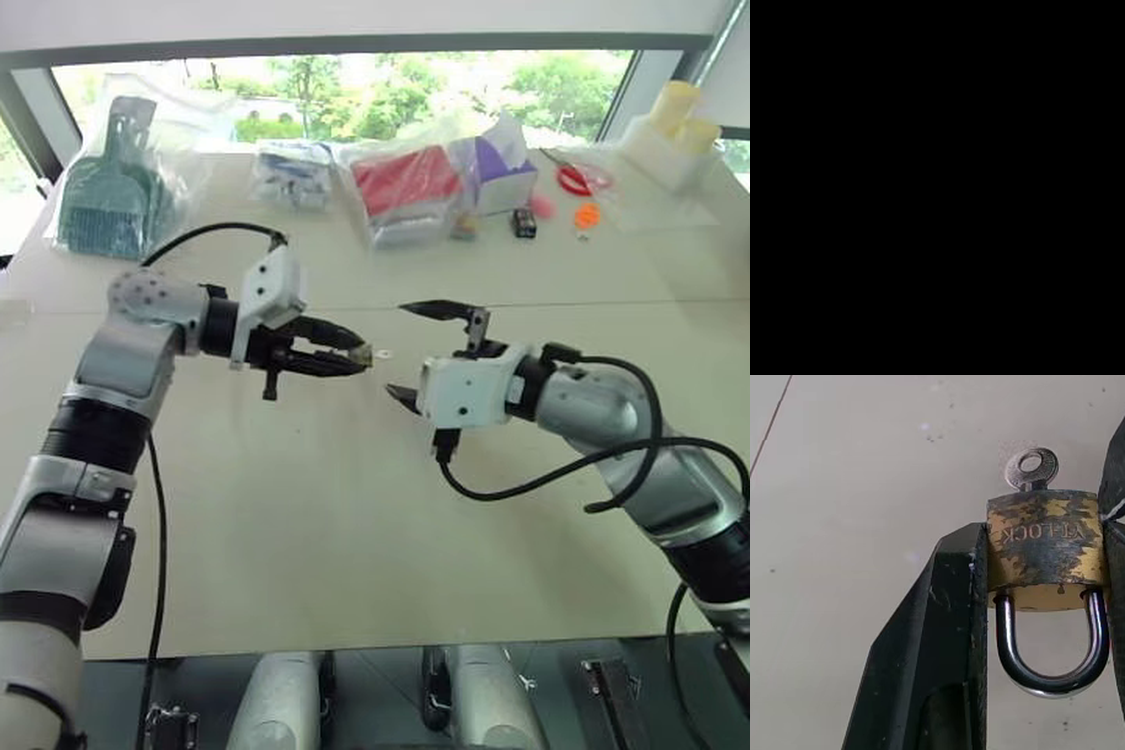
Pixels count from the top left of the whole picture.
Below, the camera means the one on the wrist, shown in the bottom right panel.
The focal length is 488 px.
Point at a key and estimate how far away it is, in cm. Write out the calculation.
Pixel: (1031, 468)
Opposite edges: (1005, 469), (1057, 469)
Size in pixels = 1057 - 1005 = 52 px
Physical size ≈ 1.2 cm
Distance = focal length · physical size / size in pixels = 488 · 1.2 / 52 = 11.3 cm
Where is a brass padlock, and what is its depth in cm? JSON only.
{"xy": [1042, 551], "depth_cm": 9.2}
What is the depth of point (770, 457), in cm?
28.4
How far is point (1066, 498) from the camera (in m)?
0.10
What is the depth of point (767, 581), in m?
0.23
